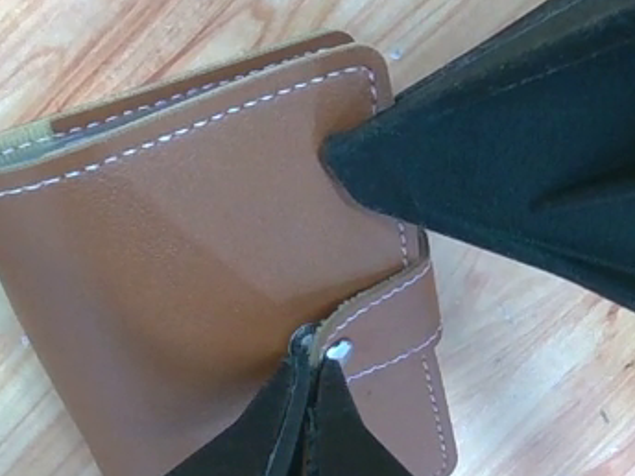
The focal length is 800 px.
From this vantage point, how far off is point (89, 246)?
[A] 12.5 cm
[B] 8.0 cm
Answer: [A] 12.5 cm
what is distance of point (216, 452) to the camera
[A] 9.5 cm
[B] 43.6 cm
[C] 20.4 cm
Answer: [A] 9.5 cm
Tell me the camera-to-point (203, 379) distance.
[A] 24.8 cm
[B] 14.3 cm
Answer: [B] 14.3 cm
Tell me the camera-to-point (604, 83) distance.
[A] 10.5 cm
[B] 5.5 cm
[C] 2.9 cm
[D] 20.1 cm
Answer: [A] 10.5 cm
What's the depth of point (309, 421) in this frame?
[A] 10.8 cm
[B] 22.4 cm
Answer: [A] 10.8 cm
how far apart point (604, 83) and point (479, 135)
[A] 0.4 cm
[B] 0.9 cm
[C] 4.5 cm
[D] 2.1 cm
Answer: [D] 2.1 cm
